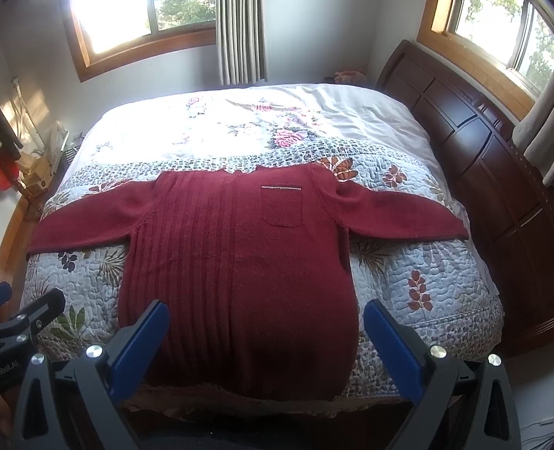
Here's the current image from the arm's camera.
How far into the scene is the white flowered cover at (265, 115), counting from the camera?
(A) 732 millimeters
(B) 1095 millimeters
(B)
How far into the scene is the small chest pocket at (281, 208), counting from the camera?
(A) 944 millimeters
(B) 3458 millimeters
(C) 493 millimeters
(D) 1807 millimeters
(C)
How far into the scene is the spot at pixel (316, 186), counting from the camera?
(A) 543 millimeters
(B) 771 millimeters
(A)
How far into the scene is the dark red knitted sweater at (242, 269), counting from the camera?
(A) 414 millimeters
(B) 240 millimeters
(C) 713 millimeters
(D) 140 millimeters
(A)
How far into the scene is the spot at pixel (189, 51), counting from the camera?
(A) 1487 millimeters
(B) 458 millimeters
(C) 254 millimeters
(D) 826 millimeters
(A)
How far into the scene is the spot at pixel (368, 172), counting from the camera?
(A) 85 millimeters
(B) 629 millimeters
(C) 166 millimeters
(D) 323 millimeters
(B)
